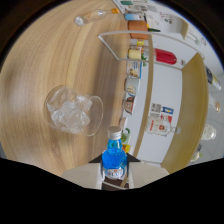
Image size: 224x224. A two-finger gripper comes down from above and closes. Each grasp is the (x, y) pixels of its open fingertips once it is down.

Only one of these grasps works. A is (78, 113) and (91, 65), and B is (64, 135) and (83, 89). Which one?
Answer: B

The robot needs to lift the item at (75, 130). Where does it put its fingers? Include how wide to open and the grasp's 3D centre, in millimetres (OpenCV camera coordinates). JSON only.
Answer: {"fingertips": [[67, 136], [80, 86]], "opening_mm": 90, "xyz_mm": [-66, -3, 136]}

